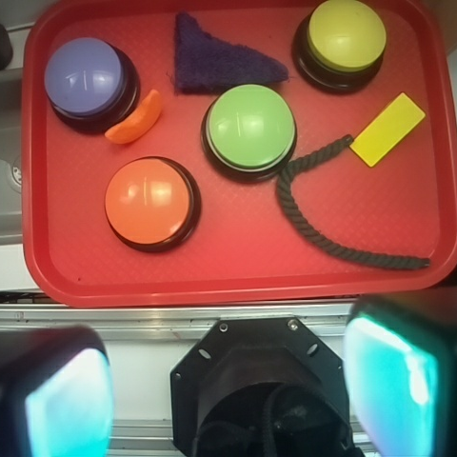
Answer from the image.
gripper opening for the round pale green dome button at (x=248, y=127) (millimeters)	81
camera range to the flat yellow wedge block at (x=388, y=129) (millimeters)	282
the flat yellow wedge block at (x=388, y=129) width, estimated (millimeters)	32
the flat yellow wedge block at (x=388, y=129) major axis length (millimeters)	68
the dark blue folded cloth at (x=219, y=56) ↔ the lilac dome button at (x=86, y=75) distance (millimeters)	117
